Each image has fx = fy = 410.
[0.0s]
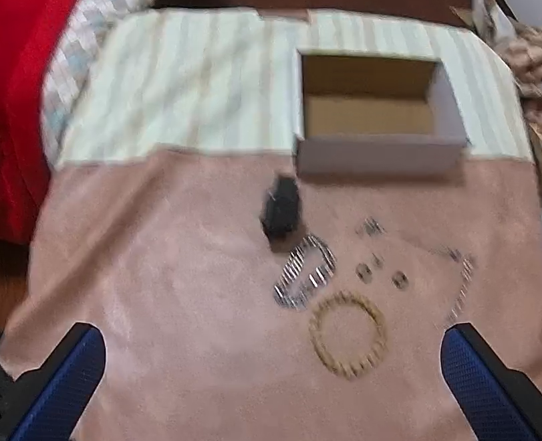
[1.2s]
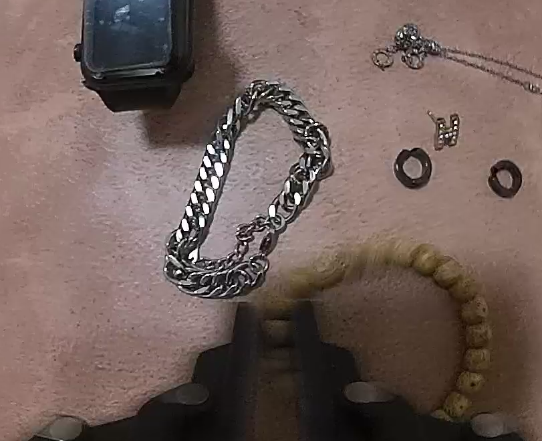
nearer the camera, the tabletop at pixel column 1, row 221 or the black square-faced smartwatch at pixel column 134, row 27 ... the black square-faced smartwatch
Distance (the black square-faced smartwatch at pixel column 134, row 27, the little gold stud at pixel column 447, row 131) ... 112 millimeters
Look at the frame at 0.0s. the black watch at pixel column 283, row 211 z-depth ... 371 millimeters
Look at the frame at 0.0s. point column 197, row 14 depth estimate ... 553 millimeters
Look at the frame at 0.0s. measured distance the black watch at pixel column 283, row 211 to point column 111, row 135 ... 239 millimeters
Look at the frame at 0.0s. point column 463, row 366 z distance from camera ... 97 millimeters
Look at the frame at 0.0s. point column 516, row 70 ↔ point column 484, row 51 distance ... 309 millimeters
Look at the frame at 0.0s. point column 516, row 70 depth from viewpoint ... 725 millimeters
